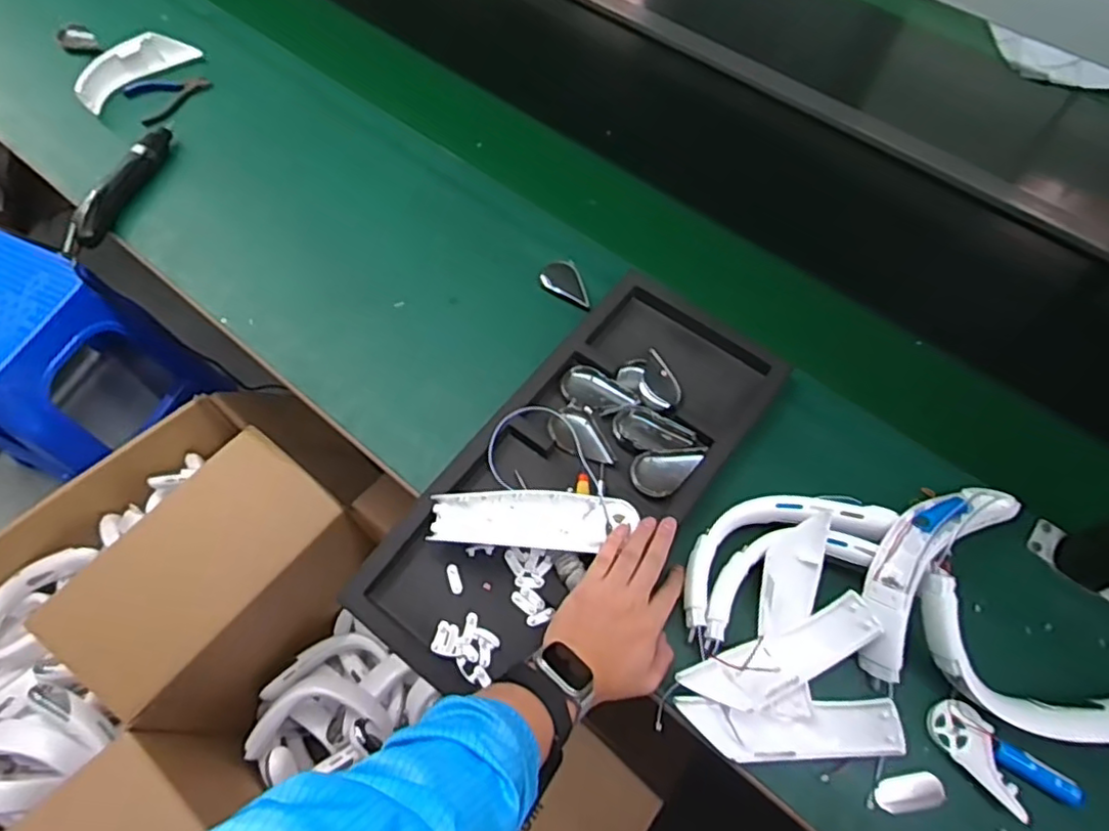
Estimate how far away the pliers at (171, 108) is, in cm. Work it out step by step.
Edge pixels: (142, 123), (210, 81)
Physical size across the line of sight ≈ 12.0 cm
Size in the image = sqrt((210 - 142)^2 + (123 - 81)^2) = 80 px
Focal length ≈ 650 px
Distance = focal length * physical size / size in the image = 650 * 12.0 / 80 = 97.5 cm
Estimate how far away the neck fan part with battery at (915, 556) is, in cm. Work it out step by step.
Edge pixels: (989, 488), (861, 668)
Physical size across the line of sight ≈ 20.3 cm
Size in the image = sqrt((989 - 861)^2 + (668 - 488)^2) = 221 px
Distance = focal length * physical size / size in the image = 650 * 20.3 / 221 = 59.7 cm
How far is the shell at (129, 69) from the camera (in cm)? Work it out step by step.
Edge pixels: (82, 105), (193, 45)
Physical size across the line of sight ≈ 18.6 cm
Size in the image = sqrt((193 - 82)^2 + (105 - 45)^2) = 126 px
Distance = focal length * physical size / size in the image = 650 * 18.6 / 126 = 96.0 cm
